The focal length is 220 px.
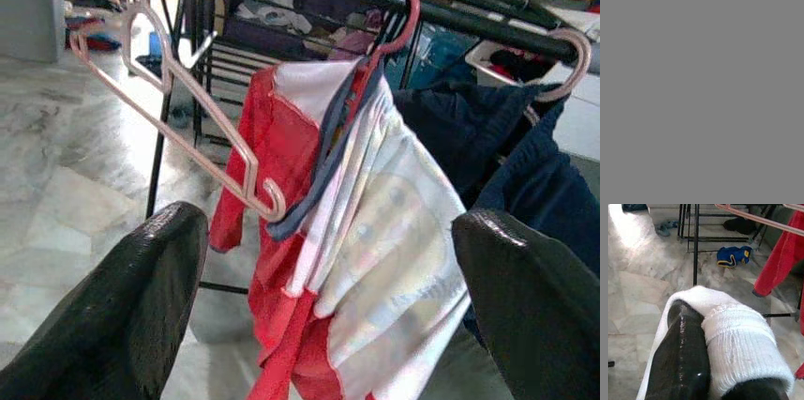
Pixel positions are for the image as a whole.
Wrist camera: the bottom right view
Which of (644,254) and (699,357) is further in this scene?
(644,254)

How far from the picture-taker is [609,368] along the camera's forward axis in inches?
32.59

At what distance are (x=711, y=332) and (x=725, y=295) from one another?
2.7 centimetres

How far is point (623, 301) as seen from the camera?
3.492ft

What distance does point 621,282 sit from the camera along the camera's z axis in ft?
3.79

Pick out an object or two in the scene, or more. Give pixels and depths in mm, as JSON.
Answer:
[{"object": "cloth", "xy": [738, 341], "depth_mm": 61}]

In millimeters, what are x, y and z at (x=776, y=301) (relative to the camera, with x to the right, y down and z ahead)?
(377, -2, 1189)

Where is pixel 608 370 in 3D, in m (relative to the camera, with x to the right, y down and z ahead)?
(-0.381, 0.267, 0.822)

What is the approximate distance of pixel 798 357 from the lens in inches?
37.95

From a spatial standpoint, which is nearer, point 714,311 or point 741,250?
point 714,311

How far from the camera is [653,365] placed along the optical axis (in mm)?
71

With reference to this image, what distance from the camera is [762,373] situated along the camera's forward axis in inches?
2.25

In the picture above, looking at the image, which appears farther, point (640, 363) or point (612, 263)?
point (612, 263)

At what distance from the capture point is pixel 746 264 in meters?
1.40

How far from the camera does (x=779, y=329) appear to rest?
105.1 centimetres

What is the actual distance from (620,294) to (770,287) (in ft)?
2.48

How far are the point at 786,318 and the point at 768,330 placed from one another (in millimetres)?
1104
